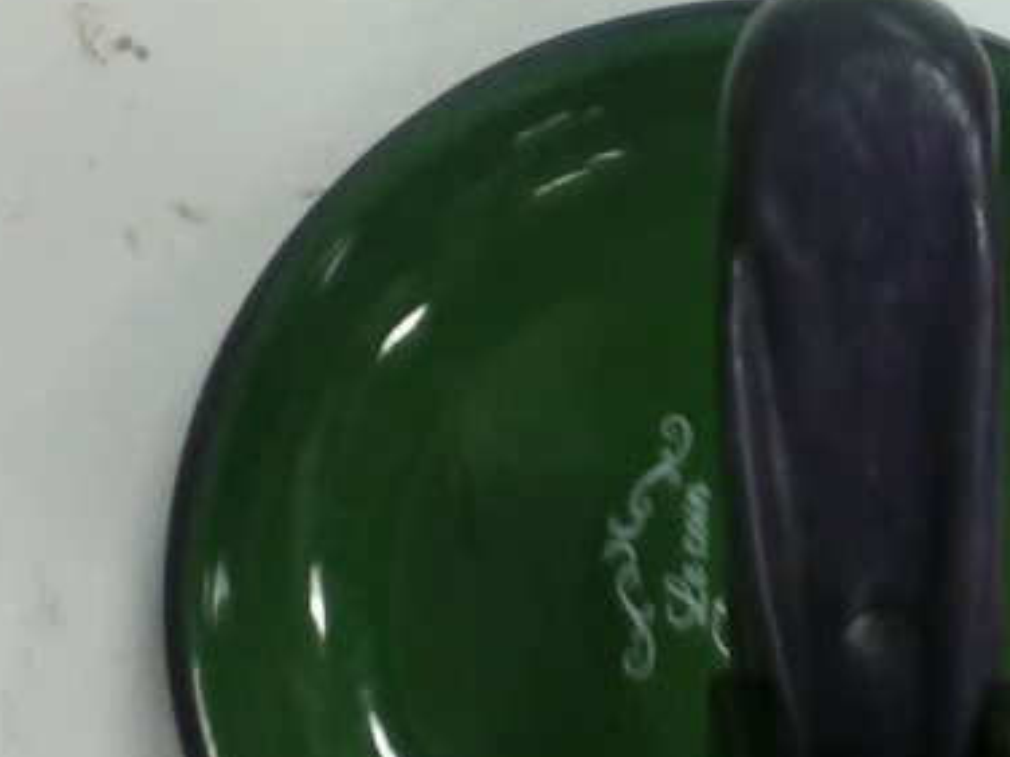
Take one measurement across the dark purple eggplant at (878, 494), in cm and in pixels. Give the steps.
Physical size ≈ 2.9 cm
Edge pixels: (730, 496), (998, 494)
Size in pixels = sqrt((998 - 730)^2 + (496 - 494)^2) = 268 px
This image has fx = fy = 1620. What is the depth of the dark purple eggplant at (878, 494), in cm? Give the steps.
Distance = focal length * physical size / size in pixels = 1620 * 2.9 / 268 = 17.5 cm
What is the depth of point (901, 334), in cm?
17.3
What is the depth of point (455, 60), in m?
0.345
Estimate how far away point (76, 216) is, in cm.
34.3
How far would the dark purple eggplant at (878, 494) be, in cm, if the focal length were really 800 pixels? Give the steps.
Distance = focal length * physical size / size in pixels = 800 * 2.9 / 268 = 8.7 cm
